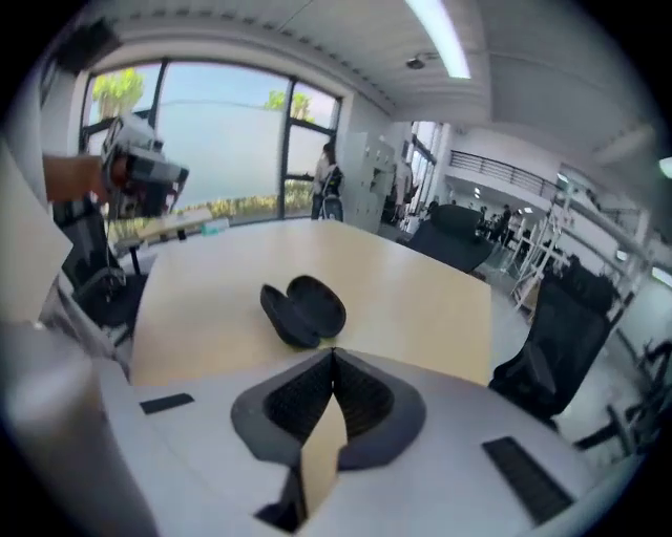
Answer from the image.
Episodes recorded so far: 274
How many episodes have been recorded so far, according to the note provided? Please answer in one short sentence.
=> A total of 274 episodes have been recorded so far.
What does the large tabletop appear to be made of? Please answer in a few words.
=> Light-coloured wood or laminate
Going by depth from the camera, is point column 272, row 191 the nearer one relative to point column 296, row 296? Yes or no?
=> No.
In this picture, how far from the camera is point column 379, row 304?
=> About 14.9 inches.
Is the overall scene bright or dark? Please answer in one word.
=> Bright
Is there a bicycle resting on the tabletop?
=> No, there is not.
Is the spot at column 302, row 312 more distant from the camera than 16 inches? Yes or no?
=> No.
